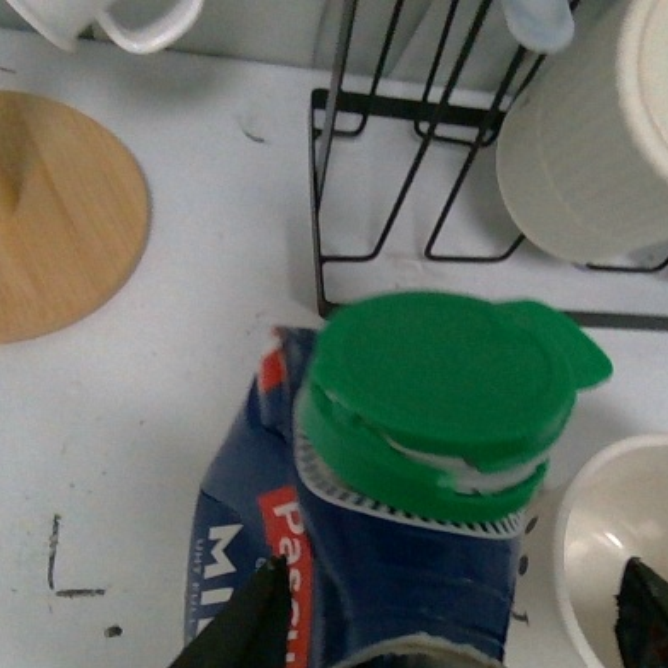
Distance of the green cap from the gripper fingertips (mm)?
29
